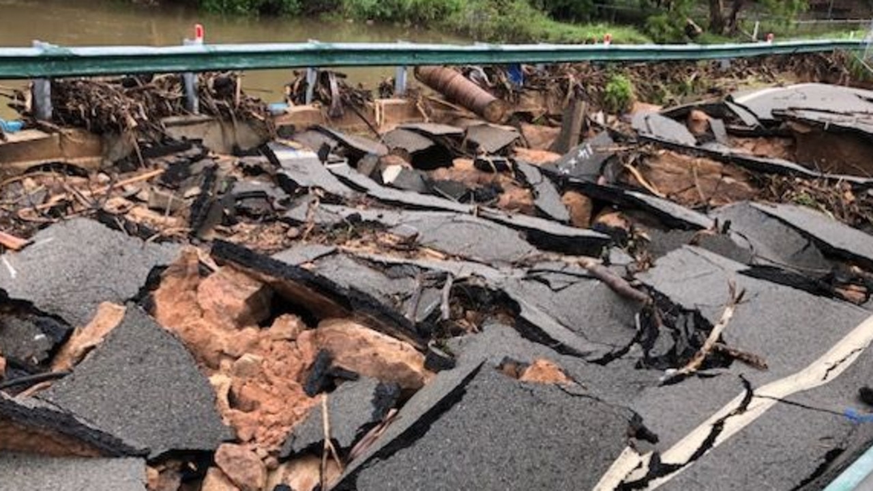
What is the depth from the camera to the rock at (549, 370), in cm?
411.7
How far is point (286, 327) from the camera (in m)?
4.484
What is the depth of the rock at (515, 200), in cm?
753.1
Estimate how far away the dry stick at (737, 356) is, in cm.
467.6
